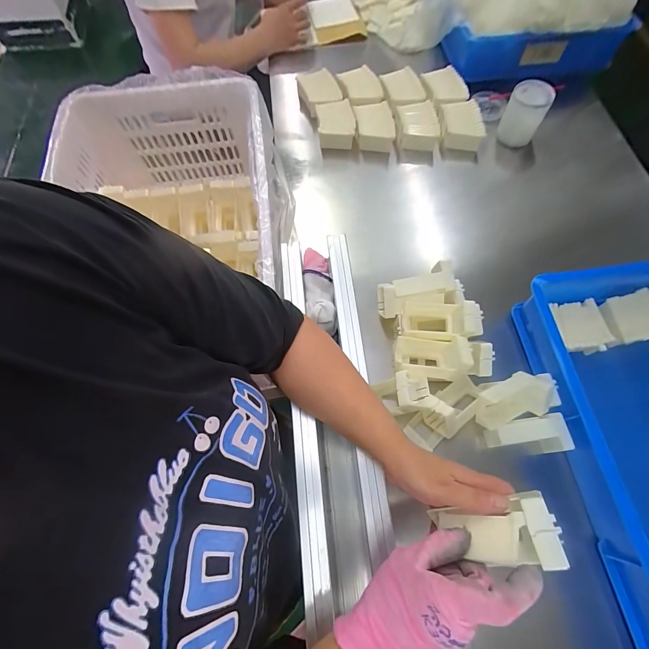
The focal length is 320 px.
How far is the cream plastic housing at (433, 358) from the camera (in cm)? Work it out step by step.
Edges: (393, 357), (473, 359)
Actual span ~ 12.0 cm
Apparent span = sqrt((473 - 393)**2 + (359 - 357)**2) = 80 px
Distance from the camera = focal length * actual span / apparent span = 320 * 12.0 / 80 = 48.0 cm
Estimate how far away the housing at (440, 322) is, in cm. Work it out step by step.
Edges: (398, 320), (482, 320)
Actual span ~ 13.6 cm
Apparent span = 482 - 398 = 84 px
Distance from the camera = focal length * actual span / apparent span = 320 * 13.6 / 84 = 51.8 cm
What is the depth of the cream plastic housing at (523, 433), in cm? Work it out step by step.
Edges: (484, 445), (569, 430)
Actual span ~ 12.4 cm
Apparent span = sqrt((569 - 484)**2 + (445 - 430)**2) = 86 px
Distance from the camera = focal length * actual span / apparent span = 320 * 12.4 / 86 = 46.1 cm
